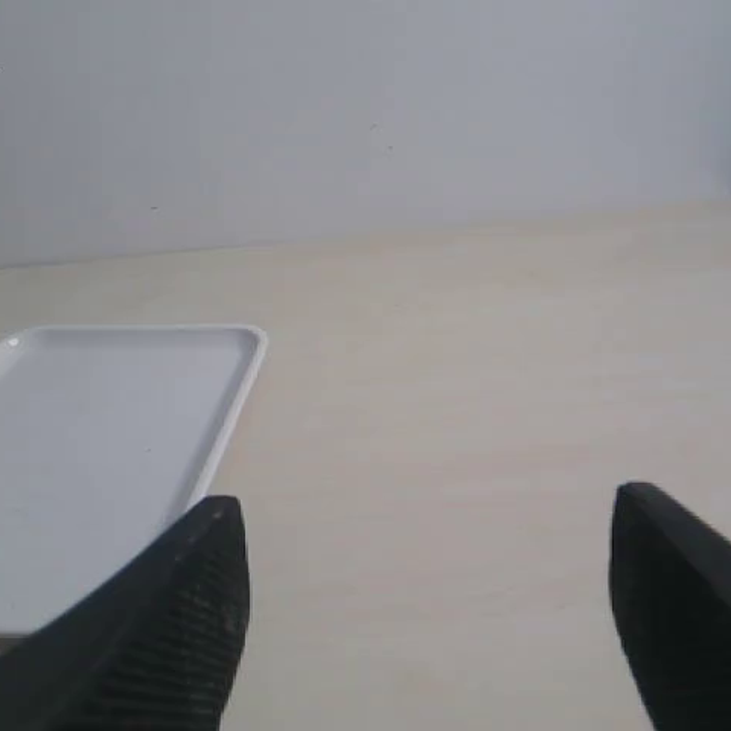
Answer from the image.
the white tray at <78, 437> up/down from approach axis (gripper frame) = Down 0.138 m.
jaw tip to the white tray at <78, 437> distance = 0.382 m.
